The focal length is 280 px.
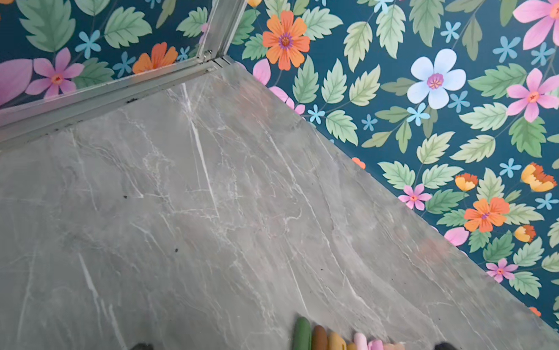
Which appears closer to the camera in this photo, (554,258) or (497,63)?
(497,63)

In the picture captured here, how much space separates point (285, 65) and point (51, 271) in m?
0.467

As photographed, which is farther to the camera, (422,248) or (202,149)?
(422,248)

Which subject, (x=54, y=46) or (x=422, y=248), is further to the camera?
(x=422, y=248)

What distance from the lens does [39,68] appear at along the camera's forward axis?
31.0 cm

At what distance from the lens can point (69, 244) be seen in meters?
0.203

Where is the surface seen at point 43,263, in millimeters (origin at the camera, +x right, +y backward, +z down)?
(-151, -188, 54)

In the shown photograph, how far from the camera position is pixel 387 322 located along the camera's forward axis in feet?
1.015

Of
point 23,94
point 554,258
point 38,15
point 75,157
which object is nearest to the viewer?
point 75,157

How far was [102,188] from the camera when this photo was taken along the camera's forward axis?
24.3cm

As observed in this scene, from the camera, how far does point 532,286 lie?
0.562 metres

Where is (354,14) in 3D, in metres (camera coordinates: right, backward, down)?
(0.124, -0.480, -0.245)

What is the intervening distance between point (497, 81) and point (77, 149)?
574 mm

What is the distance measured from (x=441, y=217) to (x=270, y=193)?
1.366ft

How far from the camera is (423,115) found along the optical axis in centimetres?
50.6

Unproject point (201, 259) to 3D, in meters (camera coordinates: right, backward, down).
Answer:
(-0.067, -0.245, 0.069)

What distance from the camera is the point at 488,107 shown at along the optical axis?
0.469 metres

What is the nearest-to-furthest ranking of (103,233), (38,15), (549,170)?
1. (103,233)
2. (38,15)
3. (549,170)

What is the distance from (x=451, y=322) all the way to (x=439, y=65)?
37.5cm

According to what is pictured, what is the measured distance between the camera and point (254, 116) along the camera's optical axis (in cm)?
44.6

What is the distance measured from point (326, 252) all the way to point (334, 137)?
0.960ft

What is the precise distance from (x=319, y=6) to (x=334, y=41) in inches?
2.22

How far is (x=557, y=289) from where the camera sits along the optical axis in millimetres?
547
